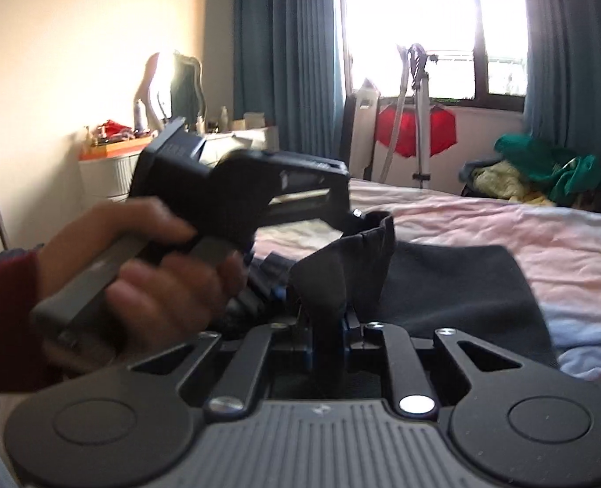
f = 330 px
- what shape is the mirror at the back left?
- roughly oval with a curvy frame
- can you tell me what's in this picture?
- a bedroom with dark fabric on a bed in front of a black gripper, a hand holding another black device on the left, and a bright window with blue curtains behind.
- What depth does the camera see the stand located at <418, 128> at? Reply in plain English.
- The image puts the stand located at <418, 128> at a depth of 46.4 inches.
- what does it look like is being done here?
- the gripper seems to be handling or folding a piece of dark cloth on a bed.
